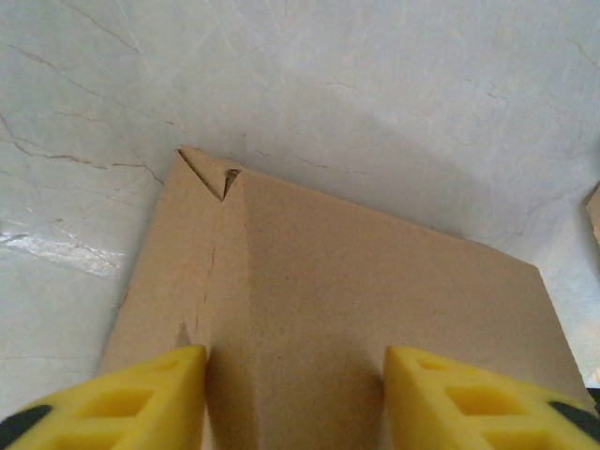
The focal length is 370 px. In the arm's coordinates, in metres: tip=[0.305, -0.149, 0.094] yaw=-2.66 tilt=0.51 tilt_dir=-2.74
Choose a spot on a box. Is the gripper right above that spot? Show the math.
Box: pixel (296, 281)
Spot straight below the gripper: (297, 365)
Offset right in the image ~ 0.003 m
Offset up in the image ~ 0.020 m
Image right, in the arm's axes = (cos(yaw), sin(yaw)) = (cos(-2.66), sin(-2.66)) = (-0.886, -0.463)
Image up, in the arm's axes = (-sin(yaw), cos(yaw)) = (0.463, -0.886)
Move = offset right * image right + offset up * image up = 0.003 * (-0.886, -0.463) + 0.020 * (0.463, -0.886) = (0.007, -0.019) m
New position = tip + move = (0.305, -0.149) + (0.007, -0.019) = (0.312, -0.168) m
Length of the move = sqrt(0.007**2 + (-0.019)**2) = 0.02025 m
Lined up (within 0.02 m)? 0.02025 >= 0.02, so no
